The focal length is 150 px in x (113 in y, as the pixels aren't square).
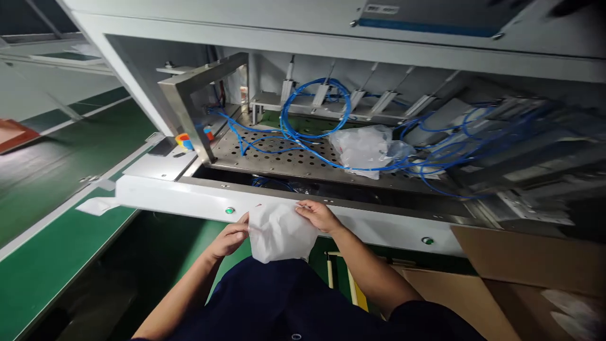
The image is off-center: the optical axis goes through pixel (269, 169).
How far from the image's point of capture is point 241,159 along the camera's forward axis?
2.123 ft

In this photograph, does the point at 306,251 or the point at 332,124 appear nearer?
the point at 306,251

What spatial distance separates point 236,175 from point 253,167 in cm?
41.0

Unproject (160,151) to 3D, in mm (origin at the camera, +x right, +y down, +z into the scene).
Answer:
(-498, -107, 679)

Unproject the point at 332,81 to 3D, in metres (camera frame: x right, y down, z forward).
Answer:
(0.261, -0.481, 0.614)

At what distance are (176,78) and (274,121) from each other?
0.537m

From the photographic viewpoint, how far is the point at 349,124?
798 mm

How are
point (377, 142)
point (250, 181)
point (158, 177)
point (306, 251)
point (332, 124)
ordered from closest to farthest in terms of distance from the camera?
point (306, 251)
point (158, 177)
point (377, 142)
point (332, 124)
point (250, 181)

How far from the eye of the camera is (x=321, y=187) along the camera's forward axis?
3.119 feet

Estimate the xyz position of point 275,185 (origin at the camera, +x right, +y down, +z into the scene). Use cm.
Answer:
(3.9, 13.6, 97.9)

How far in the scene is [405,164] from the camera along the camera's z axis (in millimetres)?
590

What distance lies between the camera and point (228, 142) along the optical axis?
73.4cm

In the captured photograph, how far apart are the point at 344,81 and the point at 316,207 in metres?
0.864

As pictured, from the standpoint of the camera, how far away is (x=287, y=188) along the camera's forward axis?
3.184 feet

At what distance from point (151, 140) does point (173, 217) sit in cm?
81.0

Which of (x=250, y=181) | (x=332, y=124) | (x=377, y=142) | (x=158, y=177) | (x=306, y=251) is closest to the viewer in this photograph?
(x=306, y=251)

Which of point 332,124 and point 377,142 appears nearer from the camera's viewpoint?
point 377,142

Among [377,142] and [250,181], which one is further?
[250,181]

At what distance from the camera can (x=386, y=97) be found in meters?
0.630

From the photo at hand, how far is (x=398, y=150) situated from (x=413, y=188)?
0.215 metres

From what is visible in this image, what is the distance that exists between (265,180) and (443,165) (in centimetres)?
82.9

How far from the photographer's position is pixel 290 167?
63.5cm

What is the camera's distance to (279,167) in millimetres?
629
